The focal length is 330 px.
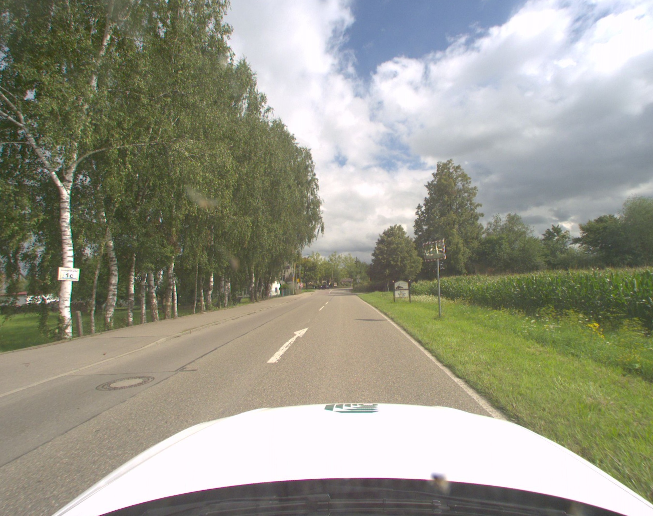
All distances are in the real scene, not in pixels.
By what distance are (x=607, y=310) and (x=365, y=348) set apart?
352 inches

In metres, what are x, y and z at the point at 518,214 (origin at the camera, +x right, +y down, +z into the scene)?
(34.87, -7.78, 57.55)

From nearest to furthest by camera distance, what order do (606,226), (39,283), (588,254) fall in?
(39,283), (588,254), (606,226)

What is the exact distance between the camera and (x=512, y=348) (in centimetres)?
659

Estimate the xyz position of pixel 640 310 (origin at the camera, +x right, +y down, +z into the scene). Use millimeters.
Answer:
(9250, 1523, 8944)

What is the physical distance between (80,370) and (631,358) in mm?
9797

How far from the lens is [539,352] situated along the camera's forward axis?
20.6 feet

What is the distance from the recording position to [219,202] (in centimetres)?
1220

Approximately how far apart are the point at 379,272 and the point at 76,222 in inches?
1666

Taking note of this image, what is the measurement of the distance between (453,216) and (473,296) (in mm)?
36023

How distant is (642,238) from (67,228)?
64721 millimetres

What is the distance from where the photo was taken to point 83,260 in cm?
1196

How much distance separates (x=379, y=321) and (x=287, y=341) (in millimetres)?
4653

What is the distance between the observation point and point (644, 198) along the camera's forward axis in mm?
46612

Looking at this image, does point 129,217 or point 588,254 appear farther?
point 588,254

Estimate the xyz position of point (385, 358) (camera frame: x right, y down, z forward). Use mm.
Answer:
(1158, 1934, 6178)

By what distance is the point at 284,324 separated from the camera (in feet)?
40.6

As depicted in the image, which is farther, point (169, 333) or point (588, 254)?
point (588, 254)

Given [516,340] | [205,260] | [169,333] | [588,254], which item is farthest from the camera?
[588,254]

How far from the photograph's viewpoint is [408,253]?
48736mm

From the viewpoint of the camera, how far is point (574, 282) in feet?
40.8

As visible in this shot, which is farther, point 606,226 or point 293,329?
point 606,226

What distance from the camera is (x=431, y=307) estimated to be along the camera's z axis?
58.1 ft
